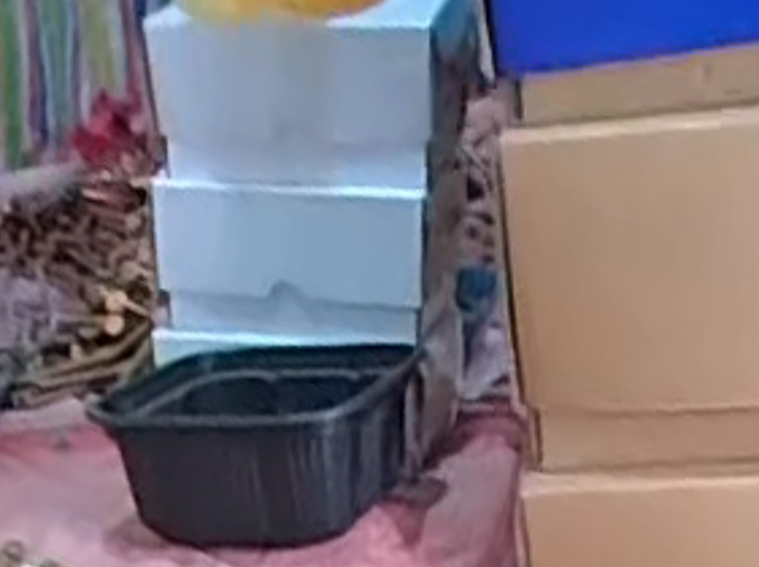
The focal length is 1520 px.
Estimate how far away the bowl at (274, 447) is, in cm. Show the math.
Edges: (92, 416), (408, 410)
Actual size: about 18.6 cm
Size in pixels = sqrt((408 - 92)^2 + (416 - 410)^2) = 316 px
Depth = focal length * actual size / size in pixels = 1520 * 18.6 / 316 = 89.5 cm
